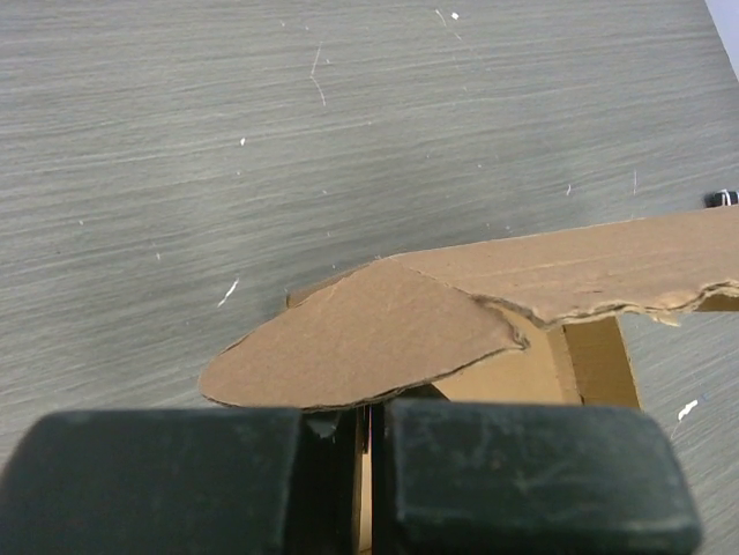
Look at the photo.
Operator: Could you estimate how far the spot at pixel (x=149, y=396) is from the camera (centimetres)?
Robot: 30.5 cm
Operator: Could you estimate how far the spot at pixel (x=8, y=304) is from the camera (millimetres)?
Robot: 291 mm
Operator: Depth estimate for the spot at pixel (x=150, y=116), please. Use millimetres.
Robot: 343 mm
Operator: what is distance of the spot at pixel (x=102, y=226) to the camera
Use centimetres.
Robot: 31.7 cm
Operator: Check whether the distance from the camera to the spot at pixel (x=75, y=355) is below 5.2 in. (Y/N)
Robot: N
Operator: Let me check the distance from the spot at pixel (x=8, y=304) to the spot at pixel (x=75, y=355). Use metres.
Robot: 0.053 m
